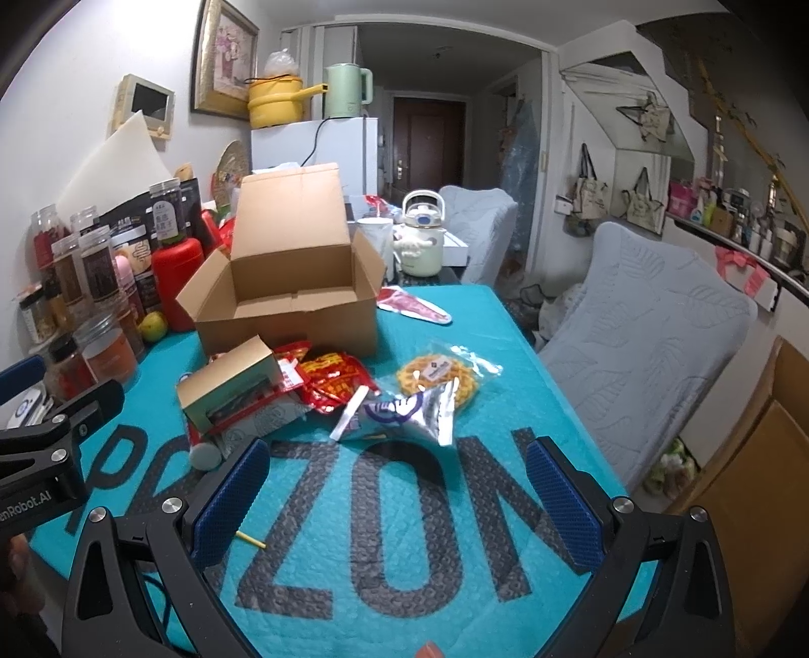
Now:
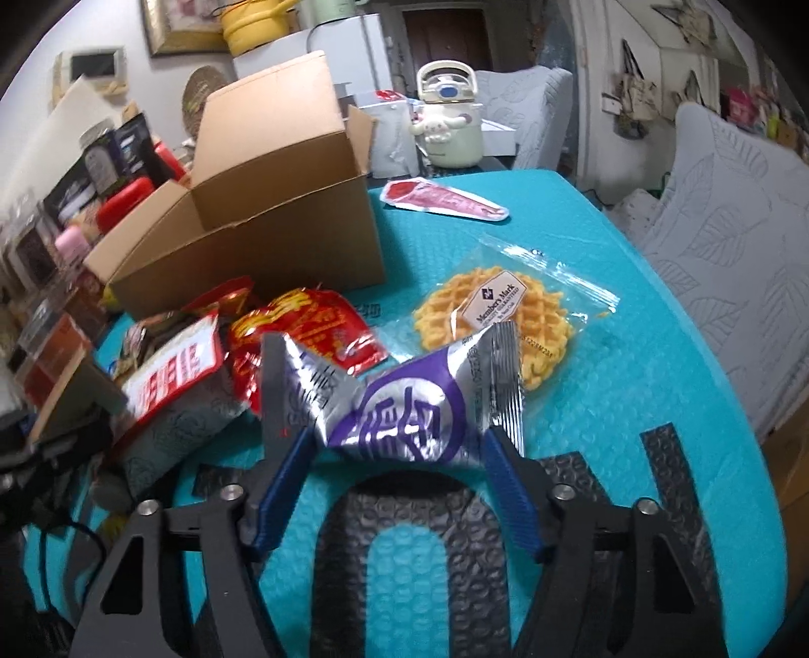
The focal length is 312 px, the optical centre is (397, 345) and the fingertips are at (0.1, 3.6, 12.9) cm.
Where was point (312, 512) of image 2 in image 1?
[347, 459]
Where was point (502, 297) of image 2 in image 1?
[441, 366]
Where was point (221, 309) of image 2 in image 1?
[292, 356]
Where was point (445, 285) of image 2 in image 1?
[412, 361]
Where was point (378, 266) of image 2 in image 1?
[373, 347]
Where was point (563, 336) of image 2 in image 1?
[471, 385]
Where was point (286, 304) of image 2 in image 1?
[330, 360]
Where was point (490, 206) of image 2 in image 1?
[440, 313]
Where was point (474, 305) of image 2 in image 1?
[427, 370]
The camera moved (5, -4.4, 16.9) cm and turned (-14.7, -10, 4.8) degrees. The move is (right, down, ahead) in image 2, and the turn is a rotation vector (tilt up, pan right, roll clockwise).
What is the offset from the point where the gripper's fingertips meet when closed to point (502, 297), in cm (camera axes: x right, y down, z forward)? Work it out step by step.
In image 1: (441, 366)
Lens distortion: too large to triangulate
Depth by eye ~ 16.1 cm
Right of the camera ~ 5.7 cm
Down from the camera ~ -2.6 cm
Offset = (right, down, depth) - fingertips = (5.7, -2.6, 16.1) - (0.1, 3.6, 12.9) = (5.6, -6.2, 3.2) cm
Between the fingers? no
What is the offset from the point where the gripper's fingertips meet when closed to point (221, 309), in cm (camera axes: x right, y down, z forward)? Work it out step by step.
In image 1: (292, 356)
Lens distortion: too large to triangulate
Depth by eye ~ 17.4 cm
Right of the camera ~ -11.2 cm
Down from the camera ~ -2.3 cm
Offset = (right, down, depth) - fingertips = (-11.2, -2.3, 17.4) - (0.1, 3.6, 12.9) = (-11.3, -5.9, 4.5) cm
Between the fingers? no
